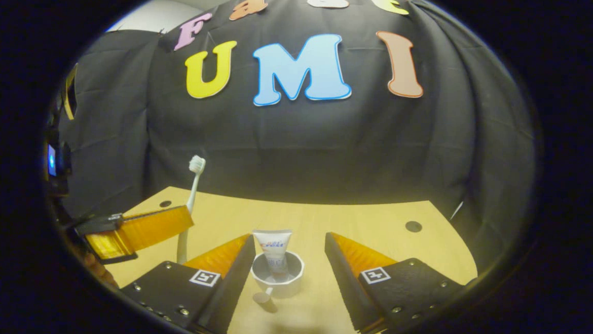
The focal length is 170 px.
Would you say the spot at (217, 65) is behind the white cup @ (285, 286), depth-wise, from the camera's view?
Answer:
Yes
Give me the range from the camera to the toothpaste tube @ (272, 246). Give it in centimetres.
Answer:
18.1 cm
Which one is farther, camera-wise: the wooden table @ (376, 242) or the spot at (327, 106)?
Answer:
The spot at (327, 106)
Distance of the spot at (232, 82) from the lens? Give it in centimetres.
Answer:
54.7 cm
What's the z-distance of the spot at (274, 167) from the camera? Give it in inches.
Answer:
23.6 in
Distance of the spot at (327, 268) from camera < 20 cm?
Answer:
No
